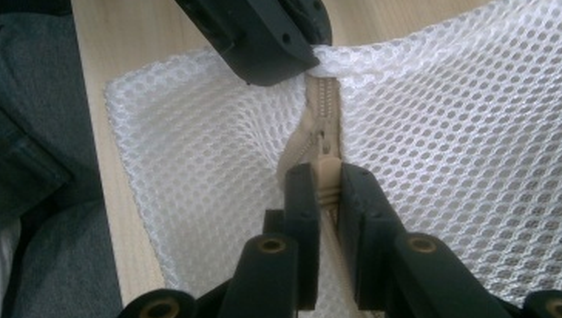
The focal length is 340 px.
### I'm wondering how far the beige zipper near (317, 111) is from the surface at (300, 240). Reply in plain English.
Best guess: 4.2 centimeters.

### Okay, the surface at (226, 31) versus the surface at (93, 116): which one's closer to the camera? Reply in plain English.
The surface at (226, 31) is closest.

### Where along the depth axis is the surface at (128, 111), counting from the camera? Reply in plain English.
Depth: 10.9 centimeters.

### What's the z-distance of the beige zipper near (317, 111) from the camera? Reply in plain English.
Roughly 9.9 centimeters.

